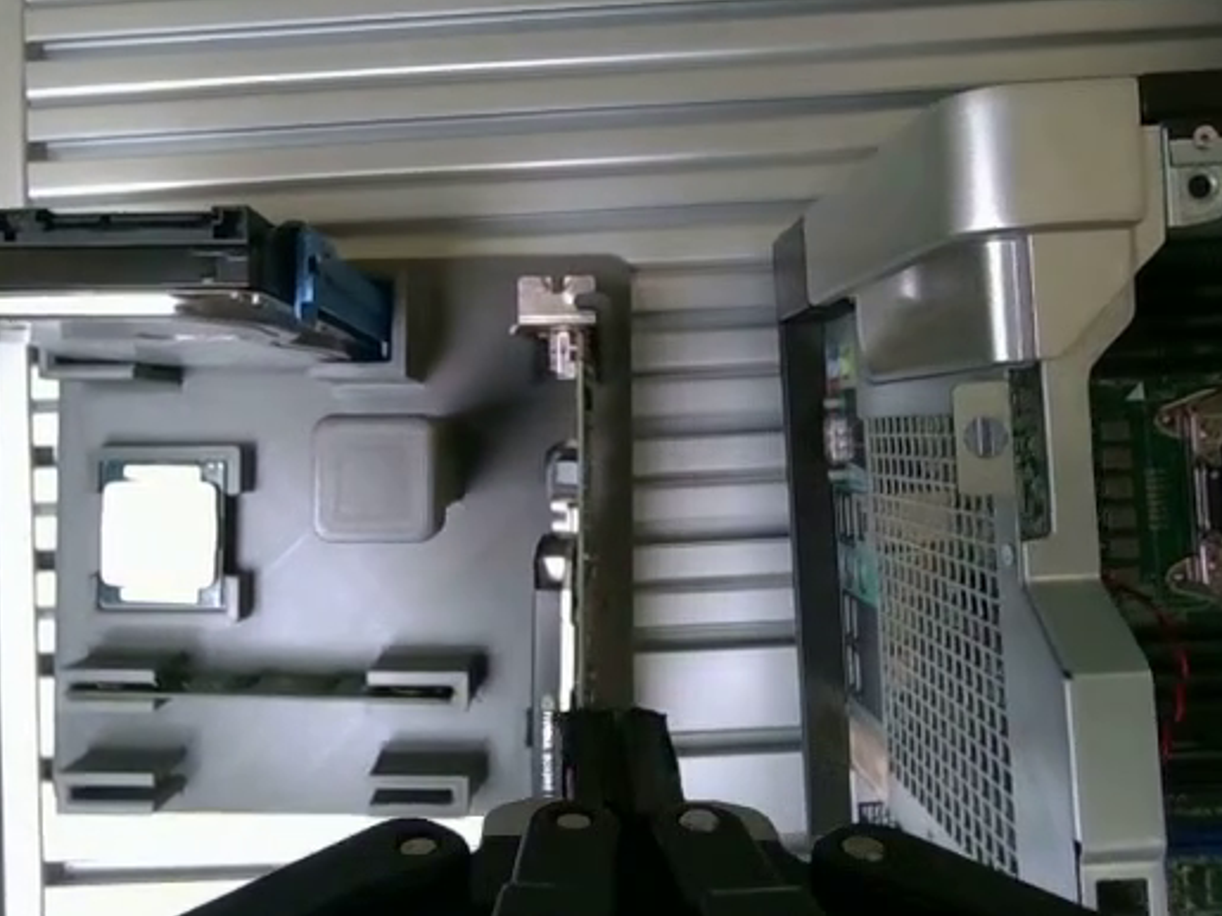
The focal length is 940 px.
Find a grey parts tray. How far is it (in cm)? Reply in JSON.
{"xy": [364, 682], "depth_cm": 33.7}
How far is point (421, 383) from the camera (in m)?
0.349
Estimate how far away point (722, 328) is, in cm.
35.6
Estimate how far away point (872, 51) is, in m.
0.359
